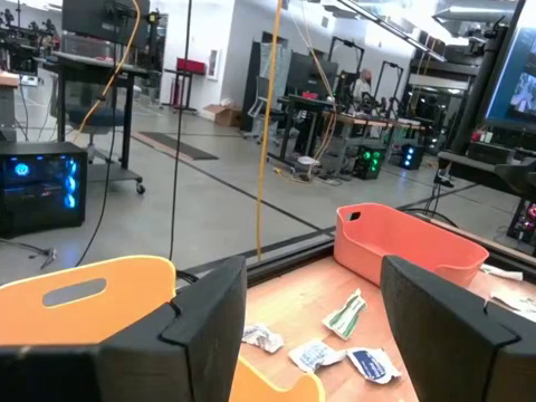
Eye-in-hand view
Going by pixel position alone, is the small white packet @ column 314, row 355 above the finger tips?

no

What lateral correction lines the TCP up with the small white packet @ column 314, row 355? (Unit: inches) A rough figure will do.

1 inch to the right

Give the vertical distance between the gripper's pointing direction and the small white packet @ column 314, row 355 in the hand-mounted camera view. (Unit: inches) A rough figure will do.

8 inches down

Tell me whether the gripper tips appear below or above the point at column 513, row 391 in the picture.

above

